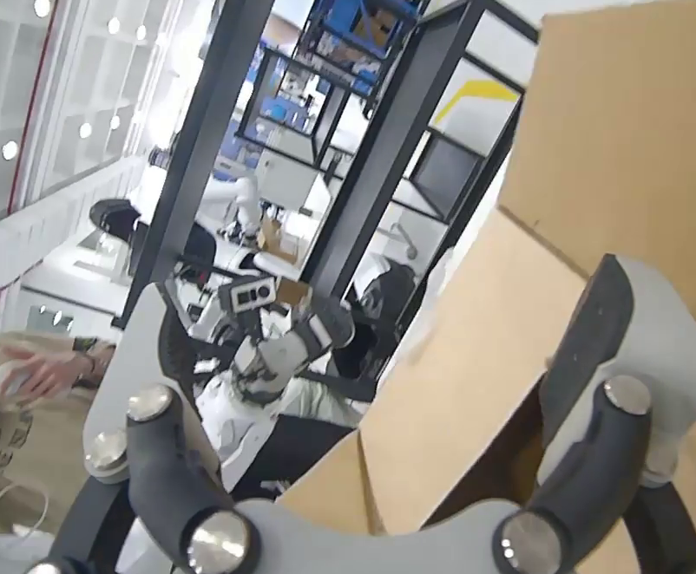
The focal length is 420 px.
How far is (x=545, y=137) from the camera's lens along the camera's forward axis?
0.216m

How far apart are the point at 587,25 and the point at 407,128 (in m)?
0.546

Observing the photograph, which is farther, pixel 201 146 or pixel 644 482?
pixel 201 146

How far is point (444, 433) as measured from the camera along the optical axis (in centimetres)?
26.2

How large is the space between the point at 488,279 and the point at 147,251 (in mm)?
609

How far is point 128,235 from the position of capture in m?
1.768

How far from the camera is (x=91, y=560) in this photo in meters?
0.074

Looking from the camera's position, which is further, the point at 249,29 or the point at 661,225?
the point at 249,29

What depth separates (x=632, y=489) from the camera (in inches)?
2.39

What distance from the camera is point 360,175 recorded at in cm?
95.4

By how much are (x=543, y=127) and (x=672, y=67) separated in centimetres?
9.4

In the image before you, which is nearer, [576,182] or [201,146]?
[576,182]

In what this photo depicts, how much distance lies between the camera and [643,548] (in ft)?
0.243

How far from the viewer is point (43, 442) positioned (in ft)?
2.769

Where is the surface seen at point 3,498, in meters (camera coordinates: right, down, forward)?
(-0.576, 0.354, 0.773)

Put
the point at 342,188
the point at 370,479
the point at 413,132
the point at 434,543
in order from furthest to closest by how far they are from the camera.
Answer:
the point at 342,188 → the point at 413,132 → the point at 370,479 → the point at 434,543

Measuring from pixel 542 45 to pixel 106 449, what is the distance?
0.255 meters

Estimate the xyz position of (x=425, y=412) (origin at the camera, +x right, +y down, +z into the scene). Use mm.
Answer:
(52, 87, 290)

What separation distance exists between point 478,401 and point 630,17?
0.201 m

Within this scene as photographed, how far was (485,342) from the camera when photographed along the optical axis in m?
0.247

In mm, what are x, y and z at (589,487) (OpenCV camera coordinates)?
(35, 30, 60)

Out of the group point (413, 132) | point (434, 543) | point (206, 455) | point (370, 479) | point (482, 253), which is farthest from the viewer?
point (413, 132)

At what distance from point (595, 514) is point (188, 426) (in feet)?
0.223
